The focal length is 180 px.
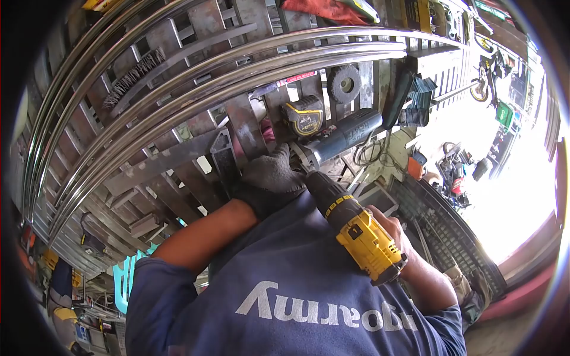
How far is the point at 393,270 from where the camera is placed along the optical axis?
0.165 meters

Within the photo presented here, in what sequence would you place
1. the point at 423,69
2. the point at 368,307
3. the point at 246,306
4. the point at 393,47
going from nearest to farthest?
the point at 246,306 → the point at 368,307 → the point at 393,47 → the point at 423,69

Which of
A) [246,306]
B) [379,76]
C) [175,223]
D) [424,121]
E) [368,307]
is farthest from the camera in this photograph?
[424,121]

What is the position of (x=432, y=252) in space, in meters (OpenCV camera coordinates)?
(1.948, 0.951, 1.774)

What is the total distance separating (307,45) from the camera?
267 millimetres

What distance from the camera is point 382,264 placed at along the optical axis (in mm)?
174

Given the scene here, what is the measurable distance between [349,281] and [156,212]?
43.7 centimetres

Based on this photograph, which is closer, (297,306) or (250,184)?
(297,306)

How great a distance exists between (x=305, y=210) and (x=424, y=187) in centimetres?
228.2

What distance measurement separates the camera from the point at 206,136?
0.304 metres

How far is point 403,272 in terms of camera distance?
0.231 m

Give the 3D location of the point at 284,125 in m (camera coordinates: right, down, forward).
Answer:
(-0.010, -0.117, 0.368)

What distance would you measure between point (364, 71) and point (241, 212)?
1.334ft

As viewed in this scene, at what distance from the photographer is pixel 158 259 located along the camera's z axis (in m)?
0.225

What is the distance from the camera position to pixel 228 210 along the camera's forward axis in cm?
30.0

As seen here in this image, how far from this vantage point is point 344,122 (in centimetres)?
37.7

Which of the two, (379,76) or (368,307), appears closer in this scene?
(368,307)

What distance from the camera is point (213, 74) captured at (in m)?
0.242

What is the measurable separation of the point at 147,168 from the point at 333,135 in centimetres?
38.6

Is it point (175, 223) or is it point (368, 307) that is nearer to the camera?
point (368, 307)

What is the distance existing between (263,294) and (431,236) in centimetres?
279.1

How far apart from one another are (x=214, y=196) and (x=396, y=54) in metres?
0.569

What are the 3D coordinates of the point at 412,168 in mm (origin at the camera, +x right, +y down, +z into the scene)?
(1476, -164, 1838)
